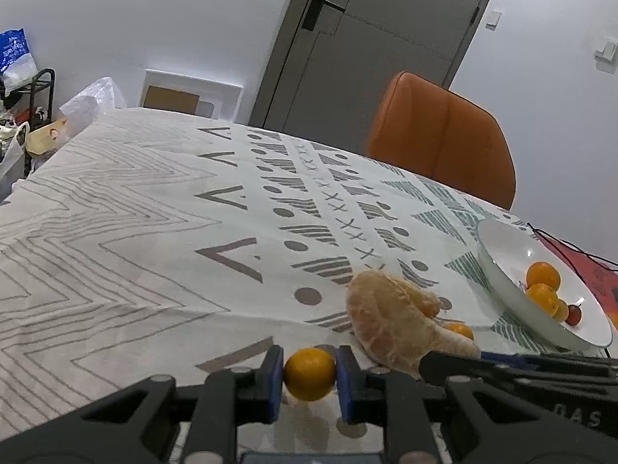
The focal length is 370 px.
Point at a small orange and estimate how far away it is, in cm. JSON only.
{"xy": [309, 374], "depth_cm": 13.0}
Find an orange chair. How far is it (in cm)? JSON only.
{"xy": [444, 136], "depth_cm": 82.1}
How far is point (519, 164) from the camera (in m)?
1.201
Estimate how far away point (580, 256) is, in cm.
67.4
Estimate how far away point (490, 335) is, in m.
0.278
